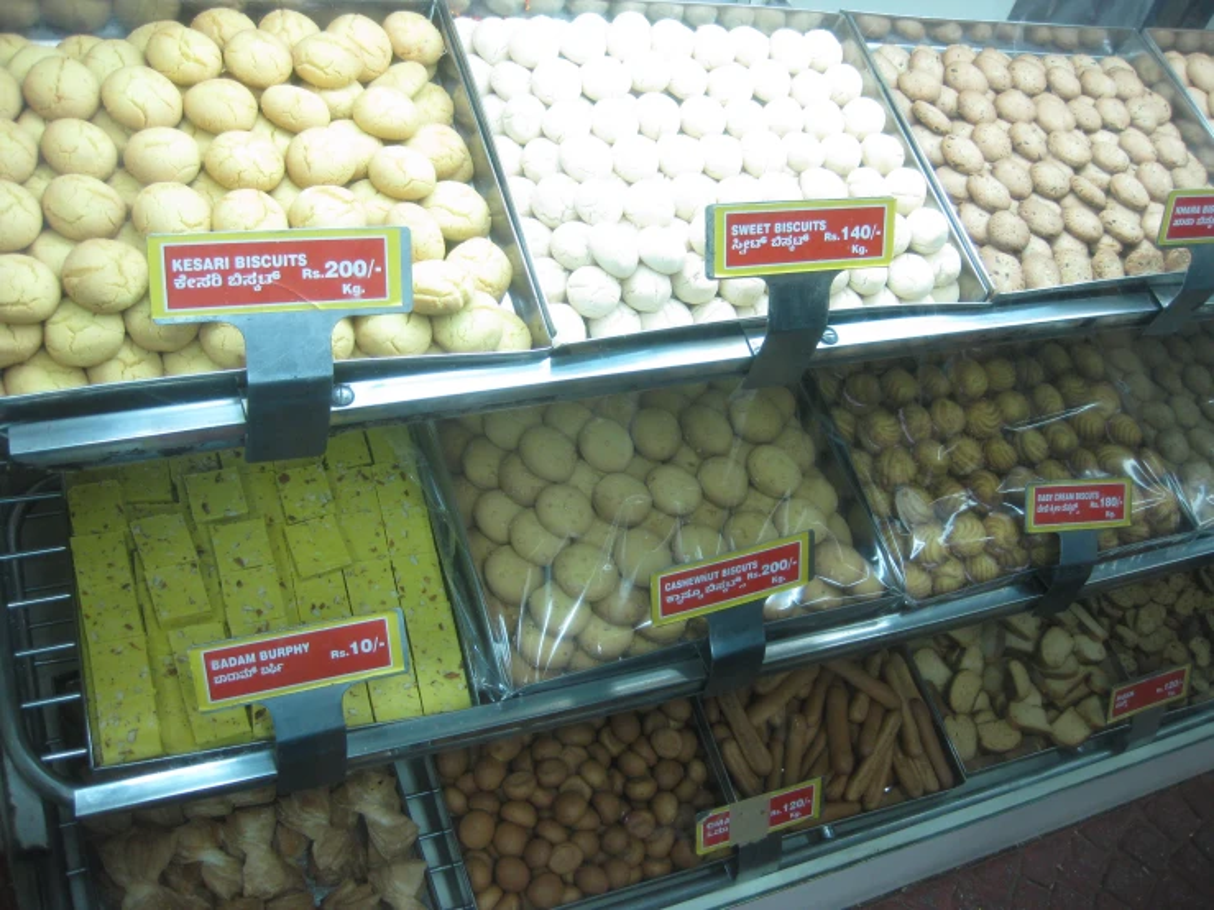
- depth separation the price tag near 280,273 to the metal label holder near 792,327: 0.128 meters
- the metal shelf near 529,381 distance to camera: 0.818 meters
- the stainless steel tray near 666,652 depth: 0.984 meters
